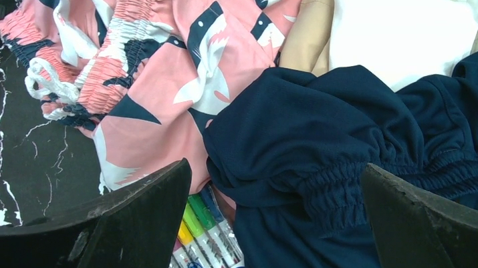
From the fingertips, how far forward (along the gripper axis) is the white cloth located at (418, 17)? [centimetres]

19.2 cm

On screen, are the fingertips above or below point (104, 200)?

above

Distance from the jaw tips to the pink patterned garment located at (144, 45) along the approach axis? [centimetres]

13.2 cm

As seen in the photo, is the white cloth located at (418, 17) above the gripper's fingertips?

yes

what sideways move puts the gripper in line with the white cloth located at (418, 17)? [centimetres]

right by 14.3 cm

